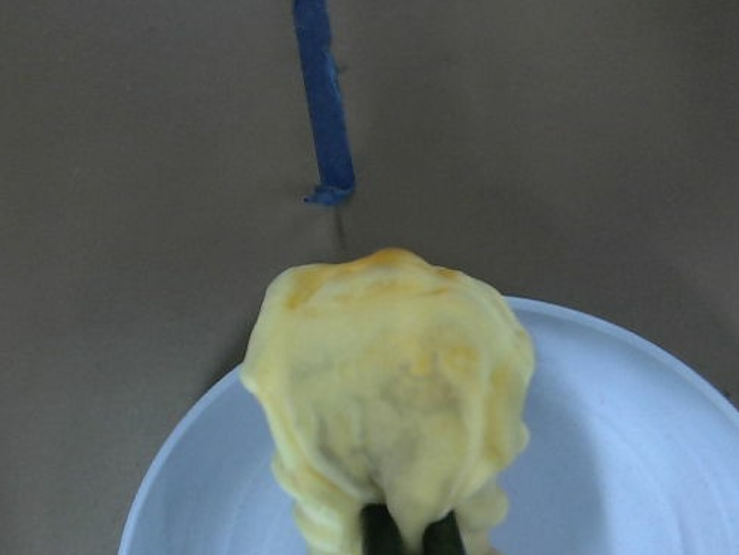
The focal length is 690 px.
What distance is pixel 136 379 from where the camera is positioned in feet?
0.713

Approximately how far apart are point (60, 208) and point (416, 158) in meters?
0.110

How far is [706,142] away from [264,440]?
154mm

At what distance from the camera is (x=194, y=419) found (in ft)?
0.610

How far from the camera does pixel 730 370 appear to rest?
20.8 cm

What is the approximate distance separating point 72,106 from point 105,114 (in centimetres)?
1.0

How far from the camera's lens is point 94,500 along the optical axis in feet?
0.732

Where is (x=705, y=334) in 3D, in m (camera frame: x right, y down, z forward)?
(0.100, 0.017, 0.207)

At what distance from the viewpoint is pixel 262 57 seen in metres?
0.204

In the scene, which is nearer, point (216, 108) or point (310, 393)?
point (310, 393)

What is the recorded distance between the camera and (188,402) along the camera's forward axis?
218 millimetres

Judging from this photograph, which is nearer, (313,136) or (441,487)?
(441,487)

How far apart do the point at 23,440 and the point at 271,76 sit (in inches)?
5.55

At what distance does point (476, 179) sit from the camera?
20.5cm

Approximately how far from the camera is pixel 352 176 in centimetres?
20.7

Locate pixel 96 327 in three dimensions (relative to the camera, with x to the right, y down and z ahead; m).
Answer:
(-0.086, 0.016, 0.216)

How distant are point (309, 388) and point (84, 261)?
4.14 inches

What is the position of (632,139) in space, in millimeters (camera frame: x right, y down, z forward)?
(75, -40, 202)

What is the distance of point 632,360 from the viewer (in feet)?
0.619

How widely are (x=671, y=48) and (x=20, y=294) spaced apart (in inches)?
8.18
